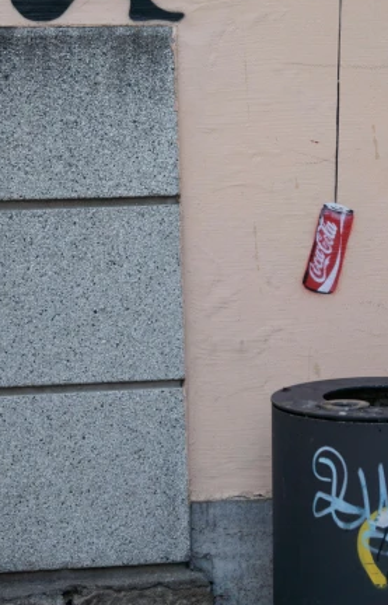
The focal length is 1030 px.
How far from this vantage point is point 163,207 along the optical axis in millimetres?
3130

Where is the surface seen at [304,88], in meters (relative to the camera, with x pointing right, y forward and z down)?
(0.34, 3.10, -0.65)

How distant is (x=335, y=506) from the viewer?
98.6 inches

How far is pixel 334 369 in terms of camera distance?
323cm

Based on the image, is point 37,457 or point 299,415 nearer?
point 299,415

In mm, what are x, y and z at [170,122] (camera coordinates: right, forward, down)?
(-73, 3088, -541)

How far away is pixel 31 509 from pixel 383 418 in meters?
1.28

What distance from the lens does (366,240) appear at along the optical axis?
3.18 m

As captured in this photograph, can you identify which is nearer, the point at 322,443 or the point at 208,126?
the point at 322,443

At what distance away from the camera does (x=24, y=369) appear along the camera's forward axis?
320 cm

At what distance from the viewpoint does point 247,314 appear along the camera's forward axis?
320cm

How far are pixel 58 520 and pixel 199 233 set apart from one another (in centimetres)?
97

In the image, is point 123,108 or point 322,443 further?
point 123,108

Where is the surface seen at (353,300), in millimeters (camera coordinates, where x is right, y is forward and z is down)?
(495, 3197, -6)

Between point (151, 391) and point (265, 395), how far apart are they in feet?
1.15

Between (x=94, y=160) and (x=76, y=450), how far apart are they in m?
0.88

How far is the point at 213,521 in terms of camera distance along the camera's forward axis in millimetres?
3286

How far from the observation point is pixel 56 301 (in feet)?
10.4

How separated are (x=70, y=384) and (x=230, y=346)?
500 mm

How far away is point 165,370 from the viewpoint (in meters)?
3.20

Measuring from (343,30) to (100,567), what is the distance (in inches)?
71.3
